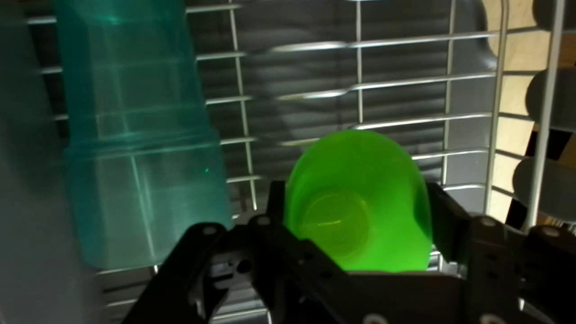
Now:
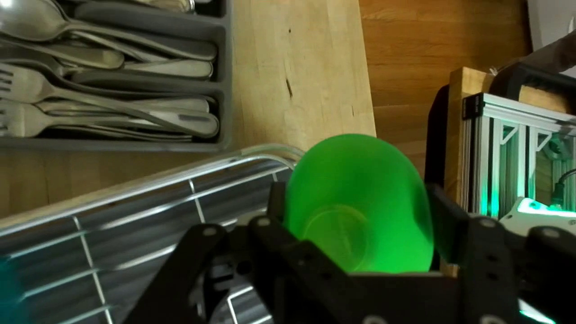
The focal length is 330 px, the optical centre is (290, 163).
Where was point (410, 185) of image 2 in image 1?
moved
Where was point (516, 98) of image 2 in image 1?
out of view
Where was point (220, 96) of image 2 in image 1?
out of view
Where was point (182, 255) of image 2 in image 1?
on the gripper
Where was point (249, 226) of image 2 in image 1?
on the gripper
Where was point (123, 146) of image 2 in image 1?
out of view
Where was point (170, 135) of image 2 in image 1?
out of view
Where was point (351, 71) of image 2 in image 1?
out of view
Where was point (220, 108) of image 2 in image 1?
out of view
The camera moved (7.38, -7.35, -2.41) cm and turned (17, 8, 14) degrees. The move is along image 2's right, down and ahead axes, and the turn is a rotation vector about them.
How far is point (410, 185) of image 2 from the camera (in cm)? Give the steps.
In image 1: it moved, so can't triangulate
Estimated depth ≈ 15.2 cm
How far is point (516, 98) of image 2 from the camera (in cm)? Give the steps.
In image 1: out of view, so can't triangulate
Estimated depth ≈ 55.4 cm
